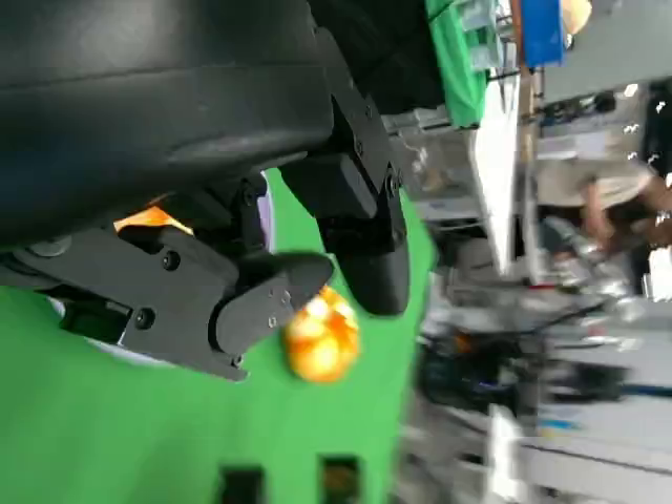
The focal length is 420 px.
range to the spot at pixel (629, 433) (centimetres): 221.5
more distant: the spot at pixel (25, 387) or the spot at pixel (340, 320): spot at pixel (340, 320)
the spot at pixel (606, 70)-the spot at pixel (275, 91) closer to camera: spot at pixel (275, 91)
the spot at pixel (572, 462)–the spot at pixel (566, 79) distance (centimetres): 214.0
nearest pick (the spot at pixel (572, 462), the spot at pixel (566, 79)): spot at pixel (566, 79)
distance the spot at pixel (275, 91) to the spot at pixel (25, 387) (centimetres): 24.2
